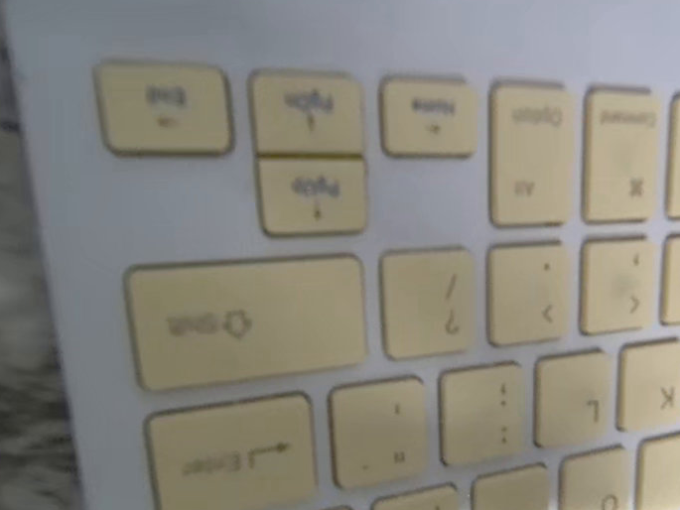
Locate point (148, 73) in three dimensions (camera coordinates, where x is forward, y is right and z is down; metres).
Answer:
(0.084, -0.020, -0.018)

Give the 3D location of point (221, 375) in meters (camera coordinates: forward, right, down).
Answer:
(0.087, -0.014, 0.015)

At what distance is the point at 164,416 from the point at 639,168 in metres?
0.078

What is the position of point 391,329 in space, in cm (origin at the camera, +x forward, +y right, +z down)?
(9.3, 0.8, 1.0)

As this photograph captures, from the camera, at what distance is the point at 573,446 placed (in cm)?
10.4

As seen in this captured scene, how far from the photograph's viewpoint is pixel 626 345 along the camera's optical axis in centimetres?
10.5

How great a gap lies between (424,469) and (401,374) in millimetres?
15

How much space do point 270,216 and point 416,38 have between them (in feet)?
0.095

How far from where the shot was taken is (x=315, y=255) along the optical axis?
0.089 m

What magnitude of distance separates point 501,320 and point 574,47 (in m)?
0.039

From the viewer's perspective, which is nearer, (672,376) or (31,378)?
(31,378)

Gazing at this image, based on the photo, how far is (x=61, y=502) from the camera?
0.087 m

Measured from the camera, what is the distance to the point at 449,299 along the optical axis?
0.312 ft

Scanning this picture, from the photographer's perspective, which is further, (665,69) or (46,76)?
(665,69)

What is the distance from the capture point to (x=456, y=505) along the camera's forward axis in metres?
0.098

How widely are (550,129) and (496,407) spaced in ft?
0.129

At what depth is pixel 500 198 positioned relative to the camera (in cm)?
9.6

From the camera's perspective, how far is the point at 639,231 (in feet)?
0.341

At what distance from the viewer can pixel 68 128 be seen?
83mm
